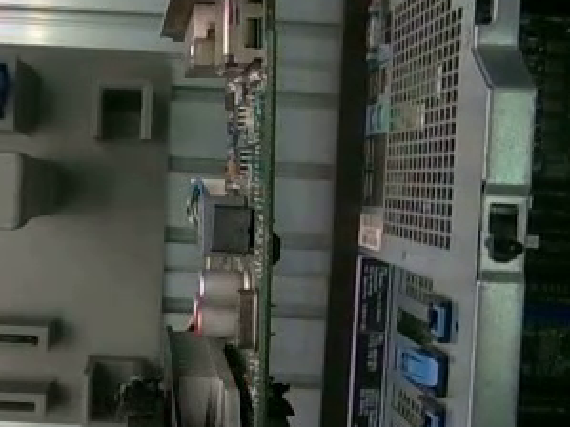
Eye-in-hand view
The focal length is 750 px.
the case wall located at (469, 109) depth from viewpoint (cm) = 28.3
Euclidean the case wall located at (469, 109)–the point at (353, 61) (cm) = 14.0
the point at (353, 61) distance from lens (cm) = 41.2
